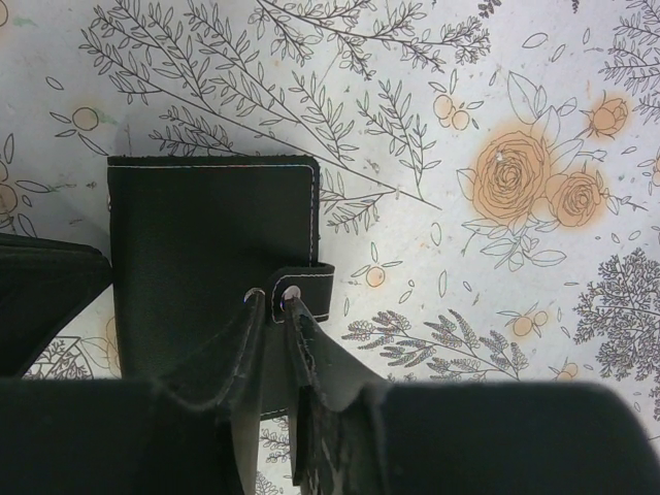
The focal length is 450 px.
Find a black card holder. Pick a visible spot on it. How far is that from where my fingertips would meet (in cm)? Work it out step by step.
Where the fingertips would meet: pixel (274, 307), depth ≈ 14.9 cm
Black card holder: pixel (207, 249), depth ≈ 15.7 cm
Ahead = object depth - fingertip depth = 15.7 - 14.9 = 0.8 cm
Right of the fingertips ≈ -2.3 cm
Down from the fingertips ≈ -1.9 cm
Total distance = √(ahead² + right² + down²) = √(0.8² + (-2.3)² + (-1.9)²) = 3.1 cm
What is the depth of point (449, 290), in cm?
20.9
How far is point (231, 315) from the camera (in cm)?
16.5
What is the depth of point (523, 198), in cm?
20.6
